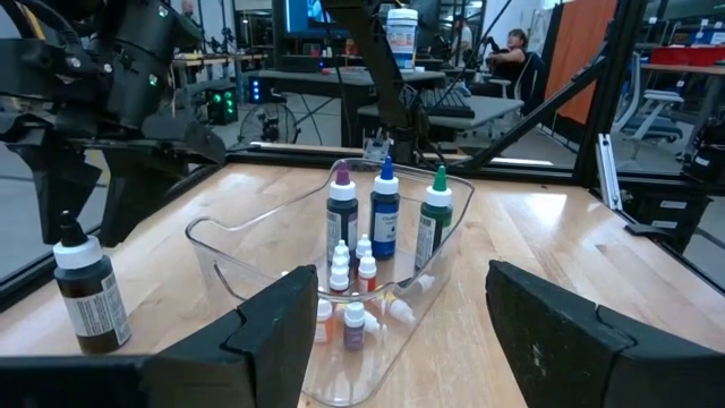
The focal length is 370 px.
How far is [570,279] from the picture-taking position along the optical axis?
415 millimetres

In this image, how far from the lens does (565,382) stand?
0.230ft

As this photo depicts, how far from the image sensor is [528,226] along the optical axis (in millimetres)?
542

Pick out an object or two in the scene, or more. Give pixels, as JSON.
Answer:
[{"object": "clear tub", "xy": [227, 263]}]

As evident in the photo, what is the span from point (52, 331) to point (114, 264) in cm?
10.7

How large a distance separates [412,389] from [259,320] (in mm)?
241

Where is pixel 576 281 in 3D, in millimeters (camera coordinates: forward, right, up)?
(411, 238, -83)

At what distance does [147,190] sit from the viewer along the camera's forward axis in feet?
0.906

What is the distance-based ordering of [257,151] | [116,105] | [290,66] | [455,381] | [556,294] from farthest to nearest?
1. [290,66]
2. [257,151]
3. [455,381]
4. [116,105]
5. [556,294]

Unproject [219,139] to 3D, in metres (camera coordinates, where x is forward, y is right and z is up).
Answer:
(0.282, -0.113, 0.052)

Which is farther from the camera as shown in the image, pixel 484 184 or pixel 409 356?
pixel 484 184

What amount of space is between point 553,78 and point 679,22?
1112mm

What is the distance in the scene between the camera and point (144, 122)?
0.247m

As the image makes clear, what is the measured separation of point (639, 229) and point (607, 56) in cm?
29.7

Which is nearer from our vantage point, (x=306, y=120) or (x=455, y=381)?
(x=455, y=381)

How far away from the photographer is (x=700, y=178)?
2.220 feet

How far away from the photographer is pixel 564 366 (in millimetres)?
70

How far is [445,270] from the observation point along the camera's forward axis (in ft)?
1.277
